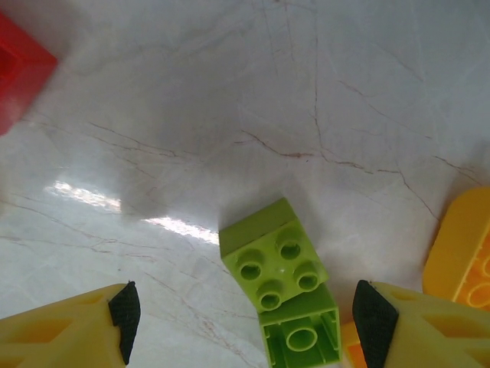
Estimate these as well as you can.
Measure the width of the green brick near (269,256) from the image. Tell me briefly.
For the green brick near (269,256), the width is 3.0 cm.
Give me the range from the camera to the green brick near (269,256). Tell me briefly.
From where the picture was taken, the green brick near (269,256) is about 11.0 cm away.
